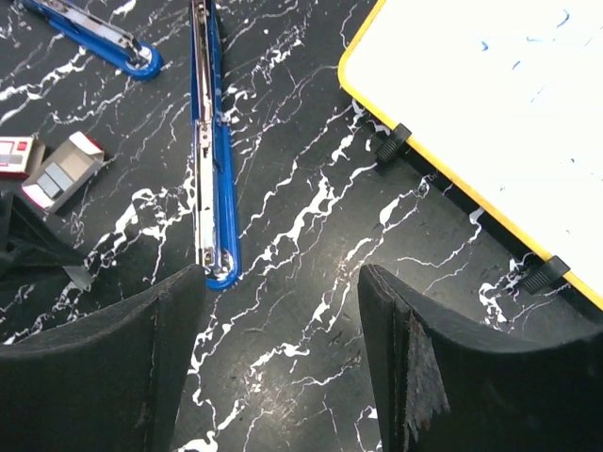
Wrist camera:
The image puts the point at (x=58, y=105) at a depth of 389 mm.
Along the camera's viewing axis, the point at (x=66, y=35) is 408 mm out.
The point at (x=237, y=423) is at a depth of 289 mm.
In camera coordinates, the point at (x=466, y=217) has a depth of 305 mm.
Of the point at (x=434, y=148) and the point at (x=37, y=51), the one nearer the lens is the point at (x=434, y=148).
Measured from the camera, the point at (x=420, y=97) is 289 mm away.
